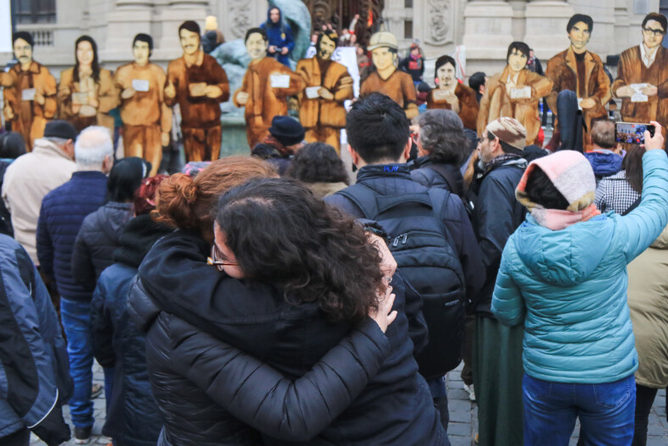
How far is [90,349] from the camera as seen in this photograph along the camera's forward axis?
507cm

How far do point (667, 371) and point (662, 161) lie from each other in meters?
1.07

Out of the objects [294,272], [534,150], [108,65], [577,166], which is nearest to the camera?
[294,272]

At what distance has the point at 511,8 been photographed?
1582cm

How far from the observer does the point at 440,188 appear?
12.5 ft

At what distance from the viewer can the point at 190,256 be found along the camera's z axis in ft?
6.70

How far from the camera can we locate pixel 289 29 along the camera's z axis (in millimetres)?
13296

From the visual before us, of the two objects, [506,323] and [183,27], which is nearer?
[506,323]

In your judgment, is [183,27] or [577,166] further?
[183,27]

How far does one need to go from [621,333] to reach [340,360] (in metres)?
1.71

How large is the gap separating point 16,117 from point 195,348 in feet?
34.0

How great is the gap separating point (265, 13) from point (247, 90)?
7225mm

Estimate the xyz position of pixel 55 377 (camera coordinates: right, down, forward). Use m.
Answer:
(-1.07, 0.59, 3.21)

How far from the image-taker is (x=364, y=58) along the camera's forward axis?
14.1 metres

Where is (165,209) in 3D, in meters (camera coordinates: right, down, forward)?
(-0.44, -0.04, 2.18)

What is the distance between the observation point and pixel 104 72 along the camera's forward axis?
10923 mm

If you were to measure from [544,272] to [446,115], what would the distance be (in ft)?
5.35

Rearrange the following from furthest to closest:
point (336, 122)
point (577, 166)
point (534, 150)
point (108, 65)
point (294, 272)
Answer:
point (108, 65) → point (336, 122) → point (534, 150) → point (577, 166) → point (294, 272)

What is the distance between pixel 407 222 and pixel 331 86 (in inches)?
281

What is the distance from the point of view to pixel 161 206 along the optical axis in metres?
2.18

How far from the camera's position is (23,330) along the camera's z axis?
10.0 feet

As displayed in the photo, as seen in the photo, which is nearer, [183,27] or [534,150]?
[534,150]

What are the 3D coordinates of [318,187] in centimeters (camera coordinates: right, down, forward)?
(-9, -20, 462)
